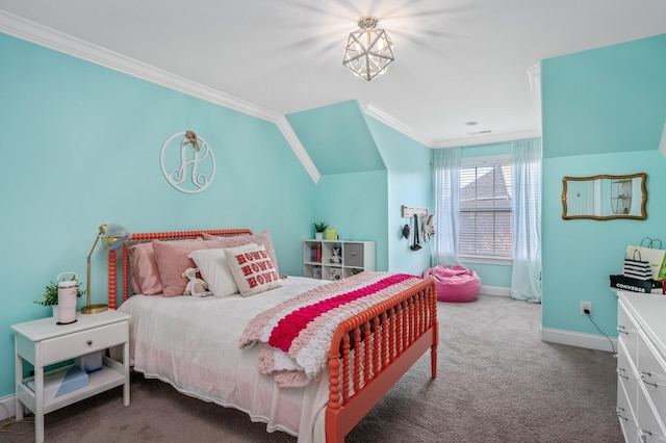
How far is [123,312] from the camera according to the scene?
8.28ft

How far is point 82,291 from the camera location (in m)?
2.54

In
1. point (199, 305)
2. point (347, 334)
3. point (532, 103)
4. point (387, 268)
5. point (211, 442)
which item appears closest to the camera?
point (347, 334)

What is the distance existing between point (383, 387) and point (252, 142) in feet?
9.52

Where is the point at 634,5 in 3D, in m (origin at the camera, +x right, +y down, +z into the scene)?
(1.74, -1.25, 2.07)

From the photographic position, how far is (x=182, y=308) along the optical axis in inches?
91.0

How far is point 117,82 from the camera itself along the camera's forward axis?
9.11 ft

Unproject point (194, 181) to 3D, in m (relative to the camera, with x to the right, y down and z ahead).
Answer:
(-1.29, -0.37, 3.31)

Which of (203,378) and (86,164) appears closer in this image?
(203,378)

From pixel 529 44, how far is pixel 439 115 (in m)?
1.81

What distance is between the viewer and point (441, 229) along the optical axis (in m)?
5.87

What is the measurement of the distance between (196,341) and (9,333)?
122 centimetres

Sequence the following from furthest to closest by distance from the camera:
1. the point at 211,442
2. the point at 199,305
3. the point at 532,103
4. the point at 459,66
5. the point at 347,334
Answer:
the point at 532,103 > the point at 459,66 > the point at 199,305 > the point at 211,442 > the point at 347,334

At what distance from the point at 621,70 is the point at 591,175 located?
95cm

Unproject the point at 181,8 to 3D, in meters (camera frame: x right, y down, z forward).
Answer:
(-0.89, -1.25, 2.09)

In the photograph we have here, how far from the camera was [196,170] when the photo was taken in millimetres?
3324

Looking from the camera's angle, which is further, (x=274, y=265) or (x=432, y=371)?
(x=274, y=265)

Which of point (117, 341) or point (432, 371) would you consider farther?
point (432, 371)

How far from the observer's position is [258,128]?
402 centimetres

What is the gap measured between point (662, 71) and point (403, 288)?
249 centimetres

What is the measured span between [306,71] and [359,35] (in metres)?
0.80

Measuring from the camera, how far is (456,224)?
5.73 meters

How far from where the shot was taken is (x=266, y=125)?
4129 mm
